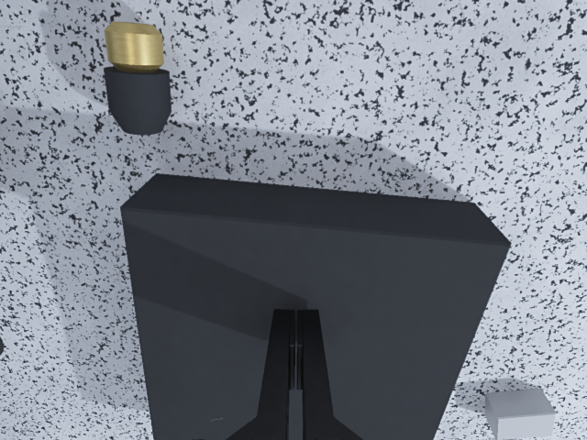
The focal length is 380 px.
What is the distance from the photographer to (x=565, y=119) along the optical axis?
137mm

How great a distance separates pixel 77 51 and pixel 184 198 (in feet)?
0.213

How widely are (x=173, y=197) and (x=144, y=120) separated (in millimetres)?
27

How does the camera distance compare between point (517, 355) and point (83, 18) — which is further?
point (517, 355)

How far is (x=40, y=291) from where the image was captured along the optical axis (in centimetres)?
18.6

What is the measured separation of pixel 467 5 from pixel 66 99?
0.476 feet

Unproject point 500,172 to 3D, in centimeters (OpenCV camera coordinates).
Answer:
(8.0, -1.8, 14.8)

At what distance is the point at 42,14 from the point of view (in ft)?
0.427

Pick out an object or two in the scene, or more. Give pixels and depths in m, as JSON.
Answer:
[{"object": "plug", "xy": [137, 78], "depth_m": 0.119}, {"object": "box", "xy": [296, 255], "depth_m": 0.129}, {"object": "block", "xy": [519, 413], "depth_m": 0.189}]

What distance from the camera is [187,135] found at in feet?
0.482

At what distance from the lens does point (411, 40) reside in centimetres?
12.8

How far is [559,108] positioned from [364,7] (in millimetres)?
79

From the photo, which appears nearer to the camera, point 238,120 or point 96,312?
point 238,120

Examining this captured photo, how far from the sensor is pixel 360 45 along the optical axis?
0.425 ft

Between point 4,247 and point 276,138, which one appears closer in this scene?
point 276,138

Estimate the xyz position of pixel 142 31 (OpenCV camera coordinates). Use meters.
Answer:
(-0.046, -0.058, 0.116)

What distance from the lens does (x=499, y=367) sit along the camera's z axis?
0.194 meters

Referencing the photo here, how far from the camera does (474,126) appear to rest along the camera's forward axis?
0.140 metres
